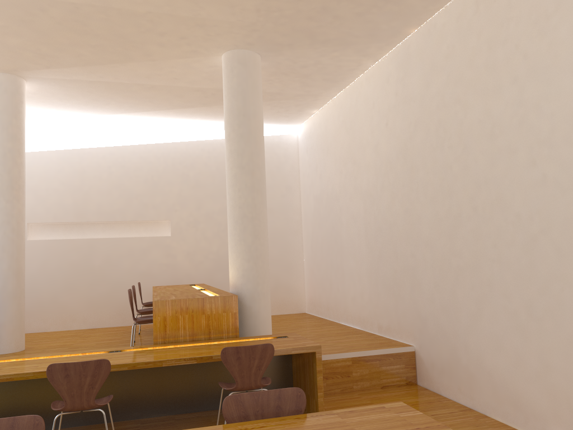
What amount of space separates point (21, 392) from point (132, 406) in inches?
34.7

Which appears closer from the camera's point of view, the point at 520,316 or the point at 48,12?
the point at 520,316

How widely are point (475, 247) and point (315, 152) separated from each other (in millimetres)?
4198

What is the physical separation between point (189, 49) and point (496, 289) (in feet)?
12.5

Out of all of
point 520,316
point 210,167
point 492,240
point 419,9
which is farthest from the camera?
point 210,167

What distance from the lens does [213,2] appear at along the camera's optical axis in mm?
4338

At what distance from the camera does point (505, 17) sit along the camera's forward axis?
3.63m

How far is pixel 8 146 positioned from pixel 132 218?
7.89 ft

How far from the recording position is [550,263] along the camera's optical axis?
128 inches

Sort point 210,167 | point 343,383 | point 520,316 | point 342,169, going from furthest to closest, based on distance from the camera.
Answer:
point 210,167 > point 342,169 > point 343,383 > point 520,316

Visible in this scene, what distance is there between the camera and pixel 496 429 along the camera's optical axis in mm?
3600

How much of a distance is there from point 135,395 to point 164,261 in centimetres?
390

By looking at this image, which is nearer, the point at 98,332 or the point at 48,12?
the point at 48,12

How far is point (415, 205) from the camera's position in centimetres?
492

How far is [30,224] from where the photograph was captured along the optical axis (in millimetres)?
7706

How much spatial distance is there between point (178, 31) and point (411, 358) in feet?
13.0

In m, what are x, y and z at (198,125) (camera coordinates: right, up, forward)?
(-1.47, 1.51, 8.35)

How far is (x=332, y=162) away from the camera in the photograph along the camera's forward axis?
716 cm

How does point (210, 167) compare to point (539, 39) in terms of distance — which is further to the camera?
point (210, 167)

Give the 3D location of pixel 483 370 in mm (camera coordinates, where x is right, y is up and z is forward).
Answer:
(1568, -1235, 3946)

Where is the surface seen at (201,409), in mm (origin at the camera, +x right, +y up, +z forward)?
(-747, -1703, 4346)

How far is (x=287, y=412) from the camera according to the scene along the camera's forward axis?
2.28 m

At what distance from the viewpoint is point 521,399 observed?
11.6 ft
